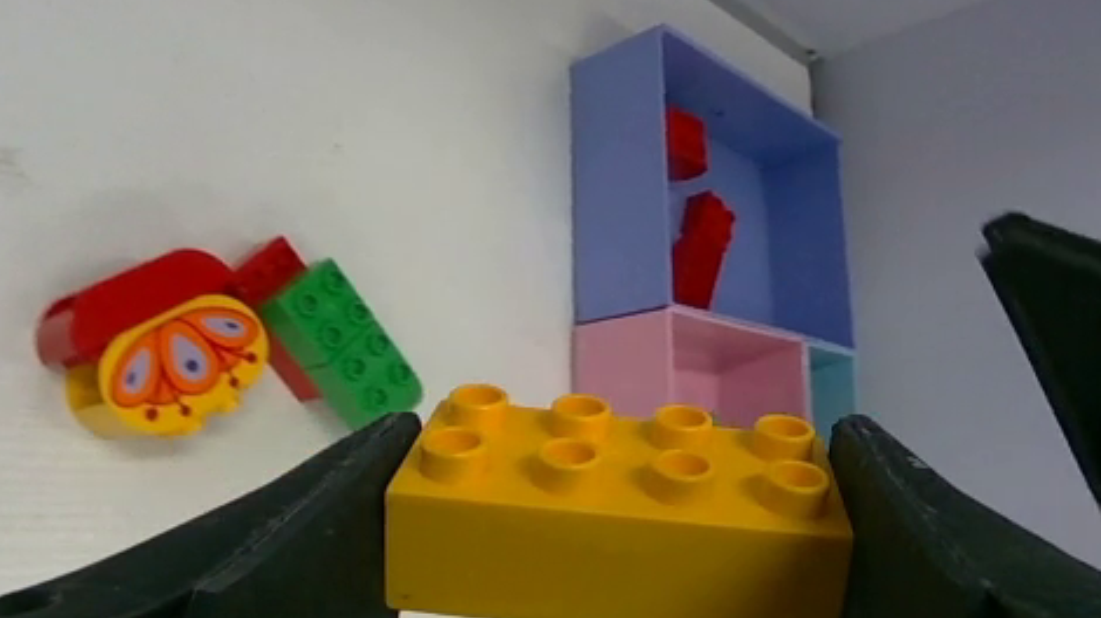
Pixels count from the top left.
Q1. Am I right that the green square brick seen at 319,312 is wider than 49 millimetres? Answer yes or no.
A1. No

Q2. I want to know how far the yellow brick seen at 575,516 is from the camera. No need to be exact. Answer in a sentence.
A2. From where the picture was taken, the yellow brick seen at 575,516 is about 118 millimetres away.

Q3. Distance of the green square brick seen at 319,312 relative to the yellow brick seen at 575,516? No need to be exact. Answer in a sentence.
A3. A string stretched from the yellow brick seen at 575,516 to the green square brick seen at 319,312 would measure 272 millimetres.

